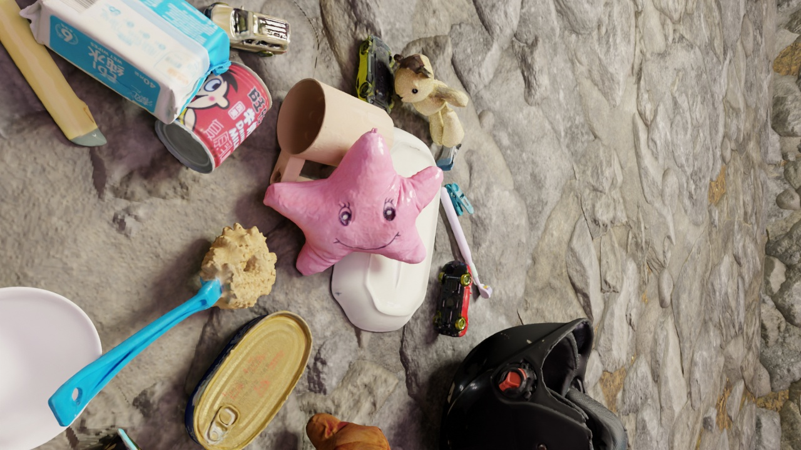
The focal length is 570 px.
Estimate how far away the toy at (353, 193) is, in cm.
61.8
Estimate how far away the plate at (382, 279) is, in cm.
73.3
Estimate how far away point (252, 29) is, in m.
0.57
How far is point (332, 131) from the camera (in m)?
0.59
